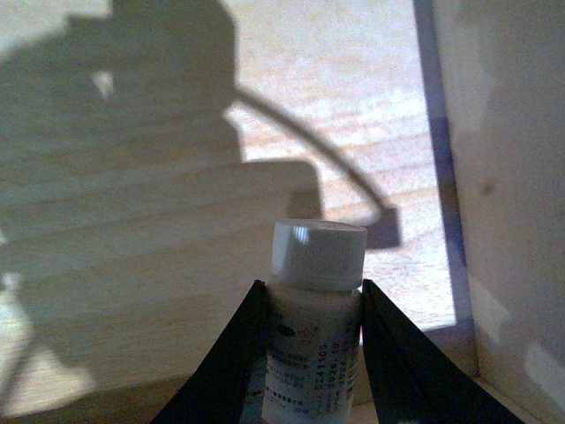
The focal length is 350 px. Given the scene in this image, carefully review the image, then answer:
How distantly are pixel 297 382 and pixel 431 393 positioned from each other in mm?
37

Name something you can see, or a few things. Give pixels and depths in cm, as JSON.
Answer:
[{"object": "small white medicine bottle", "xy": [313, 328], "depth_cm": 8.8}, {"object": "open drawer", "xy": [160, 222], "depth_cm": 14.7}]

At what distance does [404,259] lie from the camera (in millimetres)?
155

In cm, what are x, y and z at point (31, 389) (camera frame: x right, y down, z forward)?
(-10.4, 7.2, 14.4)

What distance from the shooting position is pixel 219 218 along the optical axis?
149 millimetres

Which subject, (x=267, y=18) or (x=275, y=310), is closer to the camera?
(x=275, y=310)

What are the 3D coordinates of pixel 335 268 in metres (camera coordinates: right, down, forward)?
(0.013, 0.013, 0.089)

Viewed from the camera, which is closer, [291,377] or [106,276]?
[291,377]

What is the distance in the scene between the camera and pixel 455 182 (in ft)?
0.511

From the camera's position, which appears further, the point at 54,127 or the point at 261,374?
the point at 54,127

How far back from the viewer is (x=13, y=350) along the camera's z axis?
0.143 m

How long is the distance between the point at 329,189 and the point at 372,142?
0.028 m

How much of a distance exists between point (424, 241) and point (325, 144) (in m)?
0.061

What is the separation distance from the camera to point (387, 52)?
152 mm

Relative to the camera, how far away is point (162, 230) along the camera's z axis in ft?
0.482

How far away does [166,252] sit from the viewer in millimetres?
147

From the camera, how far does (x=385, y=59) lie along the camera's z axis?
15.2 centimetres

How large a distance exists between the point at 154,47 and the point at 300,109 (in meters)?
0.066
